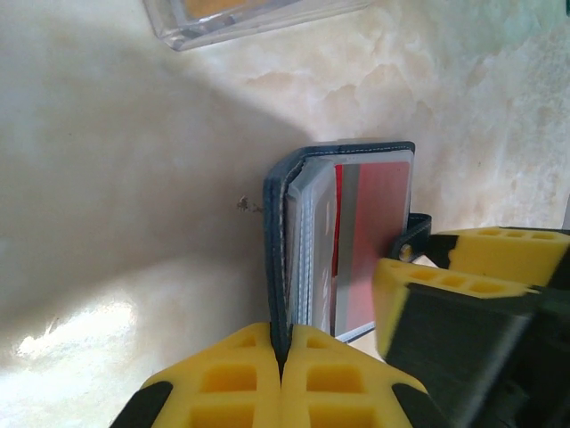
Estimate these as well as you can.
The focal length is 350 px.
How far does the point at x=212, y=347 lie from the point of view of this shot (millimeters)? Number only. 77
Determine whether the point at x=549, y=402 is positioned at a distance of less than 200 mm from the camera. yep
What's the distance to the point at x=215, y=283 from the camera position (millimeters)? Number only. 131
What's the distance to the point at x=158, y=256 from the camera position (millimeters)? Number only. 115
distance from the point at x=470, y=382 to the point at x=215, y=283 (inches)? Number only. 4
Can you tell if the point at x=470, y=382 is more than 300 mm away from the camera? nope
